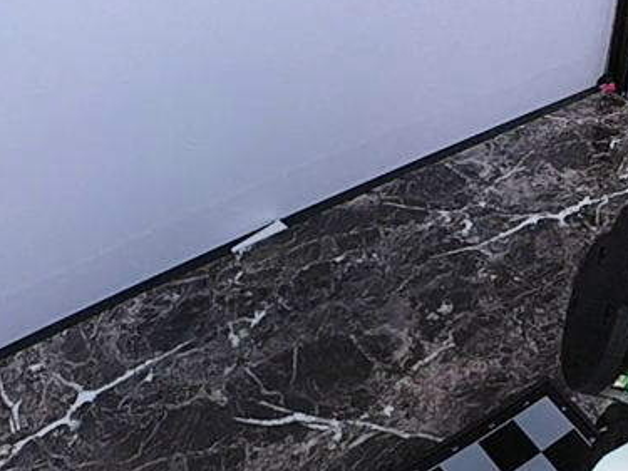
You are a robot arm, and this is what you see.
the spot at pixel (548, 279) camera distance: 48.0 centimeters
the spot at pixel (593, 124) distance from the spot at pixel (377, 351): 43.6 centimeters
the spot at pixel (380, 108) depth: 59.0 centimeters
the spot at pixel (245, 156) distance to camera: 53.8 centimeters
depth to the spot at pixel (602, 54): 73.6 centimeters
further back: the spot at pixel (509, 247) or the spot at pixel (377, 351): the spot at pixel (509, 247)
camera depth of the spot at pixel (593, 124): 65.8 centimeters
